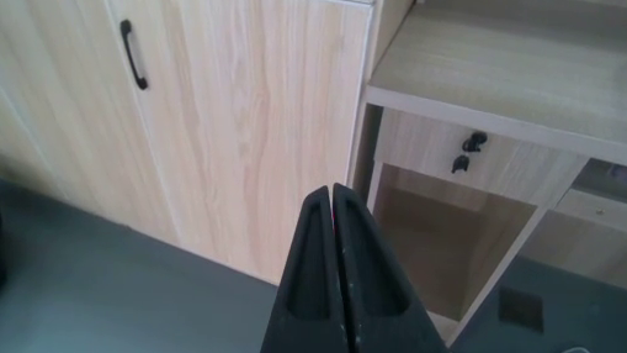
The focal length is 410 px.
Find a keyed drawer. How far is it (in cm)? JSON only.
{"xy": [519, 170], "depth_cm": 53.9}
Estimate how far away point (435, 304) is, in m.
0.880
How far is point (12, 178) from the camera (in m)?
1.137
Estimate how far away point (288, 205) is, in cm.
74.1
